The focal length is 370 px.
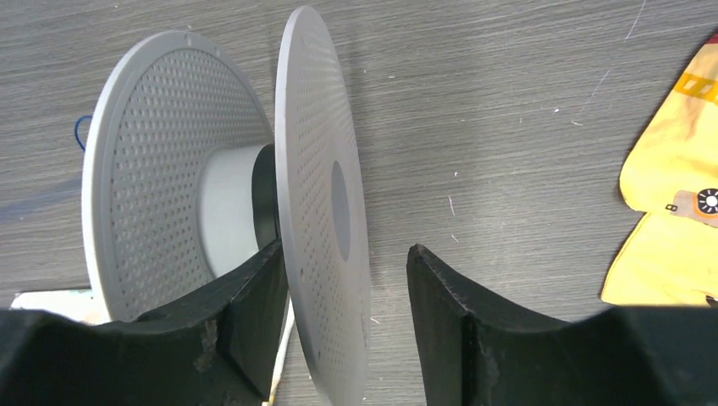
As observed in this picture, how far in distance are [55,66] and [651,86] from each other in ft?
1.60

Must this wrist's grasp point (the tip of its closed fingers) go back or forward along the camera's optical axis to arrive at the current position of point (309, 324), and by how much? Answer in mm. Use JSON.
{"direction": "back", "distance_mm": 34}

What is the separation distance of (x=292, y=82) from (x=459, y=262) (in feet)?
0.71

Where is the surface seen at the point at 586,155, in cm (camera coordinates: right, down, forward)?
(17.5, -4.0, 27.4)

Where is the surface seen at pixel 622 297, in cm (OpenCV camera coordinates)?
(20.5, 6.9, 27.6)

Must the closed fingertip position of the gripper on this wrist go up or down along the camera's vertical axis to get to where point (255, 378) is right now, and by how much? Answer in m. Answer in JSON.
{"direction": "down", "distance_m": 0.029}

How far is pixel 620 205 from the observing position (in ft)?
0.90

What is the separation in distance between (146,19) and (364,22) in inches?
7.36

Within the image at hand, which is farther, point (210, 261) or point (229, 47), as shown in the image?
point (229, 47)

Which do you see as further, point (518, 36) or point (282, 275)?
point (518, 36)

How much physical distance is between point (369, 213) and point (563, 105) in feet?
0.55

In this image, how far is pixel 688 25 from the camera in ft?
0.85

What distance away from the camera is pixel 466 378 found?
7.4 cm

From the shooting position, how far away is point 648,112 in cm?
26.6

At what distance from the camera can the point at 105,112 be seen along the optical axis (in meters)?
0.12

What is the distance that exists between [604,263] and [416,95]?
195 mm

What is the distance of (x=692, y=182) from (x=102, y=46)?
18.87 inches

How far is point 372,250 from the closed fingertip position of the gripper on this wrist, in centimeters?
15.3

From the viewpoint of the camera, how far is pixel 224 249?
16.3cm

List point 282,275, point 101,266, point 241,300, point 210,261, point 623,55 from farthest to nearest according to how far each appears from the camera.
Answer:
1. point 623,55
2. point 210,261
3. point 282,275
4. point 101,266
5. point 241,300

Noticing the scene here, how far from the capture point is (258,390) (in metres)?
0.10

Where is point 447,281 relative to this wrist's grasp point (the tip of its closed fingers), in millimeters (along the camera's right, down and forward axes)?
(28, 2, -49)

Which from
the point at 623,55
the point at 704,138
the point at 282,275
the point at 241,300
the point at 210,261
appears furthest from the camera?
the point at 623,55

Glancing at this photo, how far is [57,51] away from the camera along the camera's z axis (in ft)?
1.05

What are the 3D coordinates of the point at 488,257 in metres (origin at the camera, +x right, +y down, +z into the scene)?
(0.106, 0.040, 0.290)

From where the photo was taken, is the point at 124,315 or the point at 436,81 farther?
the point at 436,81

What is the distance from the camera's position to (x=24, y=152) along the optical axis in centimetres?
33.3
